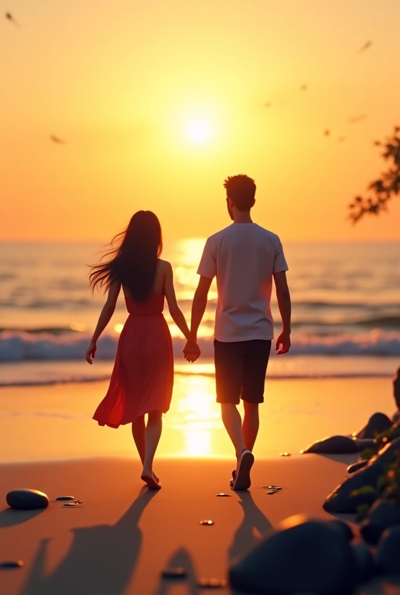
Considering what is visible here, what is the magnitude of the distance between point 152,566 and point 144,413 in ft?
6.95

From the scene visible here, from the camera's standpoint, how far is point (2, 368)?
1672cm

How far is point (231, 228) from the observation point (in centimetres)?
646

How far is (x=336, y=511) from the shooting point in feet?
18.1

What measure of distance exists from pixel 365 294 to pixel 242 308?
38296mm

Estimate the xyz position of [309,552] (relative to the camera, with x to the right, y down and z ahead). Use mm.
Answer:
(491, 1151, 4016)

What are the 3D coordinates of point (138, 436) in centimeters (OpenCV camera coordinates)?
(-46, 105, 675)

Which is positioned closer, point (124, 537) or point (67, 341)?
point (124, 537)

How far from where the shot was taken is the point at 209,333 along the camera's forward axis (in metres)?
28.8

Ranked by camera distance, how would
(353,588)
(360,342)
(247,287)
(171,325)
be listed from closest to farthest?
(353,588) → (247,287) → (360,342) → (171,325)

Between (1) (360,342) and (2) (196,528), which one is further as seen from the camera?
(1) (360,342)

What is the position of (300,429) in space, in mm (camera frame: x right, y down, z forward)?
(1078, 1408, 9531)

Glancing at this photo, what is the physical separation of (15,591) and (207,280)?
2.87 meters

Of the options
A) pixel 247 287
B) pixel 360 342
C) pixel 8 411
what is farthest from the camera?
pixel 360 342

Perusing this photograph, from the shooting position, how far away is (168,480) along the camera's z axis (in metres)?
6.90

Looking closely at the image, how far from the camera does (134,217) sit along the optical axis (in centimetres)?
672

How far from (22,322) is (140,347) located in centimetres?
2653

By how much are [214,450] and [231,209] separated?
269 cm

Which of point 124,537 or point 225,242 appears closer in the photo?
point 124,537

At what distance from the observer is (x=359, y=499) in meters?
5.38

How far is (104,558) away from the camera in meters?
4.73

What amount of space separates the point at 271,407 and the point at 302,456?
3122mm

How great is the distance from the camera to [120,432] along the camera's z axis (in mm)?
9367
